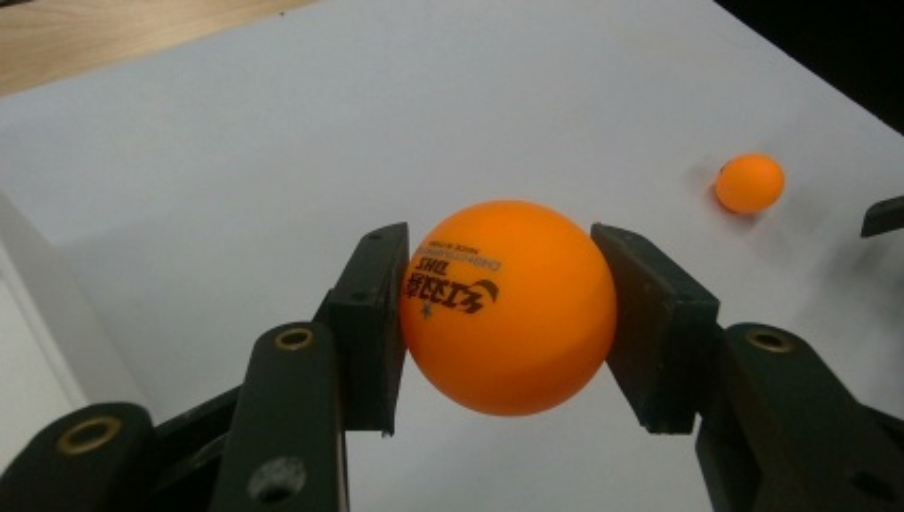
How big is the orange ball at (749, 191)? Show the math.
Actual size ≈ 3.8 cm
Edges: (749, 154), (749, 212)
Size in the image = 212 - 154 = 58 px
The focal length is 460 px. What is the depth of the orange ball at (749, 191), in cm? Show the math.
Depth = focal length × actual size / size in the image = 460 × 3.8 / 58 = 30.1 cm
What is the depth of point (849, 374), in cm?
28.3
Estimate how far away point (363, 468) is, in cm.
20.3
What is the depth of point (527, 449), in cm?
22.1
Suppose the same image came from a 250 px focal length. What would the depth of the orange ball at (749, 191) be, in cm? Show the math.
Depth = focal length × actual size / size in the image = 250 × 3.8 / 58 = 16.4 cm
